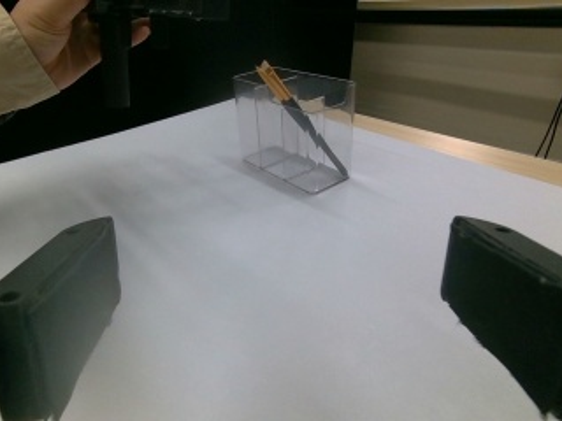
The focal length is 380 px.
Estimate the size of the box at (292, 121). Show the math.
Real span ≈ 12.4 cm
Opposite edges: (288, 183), (296, 71)
Span in the image = √((296 - 288)² + (183 - 71)²) = 112 px
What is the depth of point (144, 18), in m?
0.358
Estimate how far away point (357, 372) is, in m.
0.211
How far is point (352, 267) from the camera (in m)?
0.286
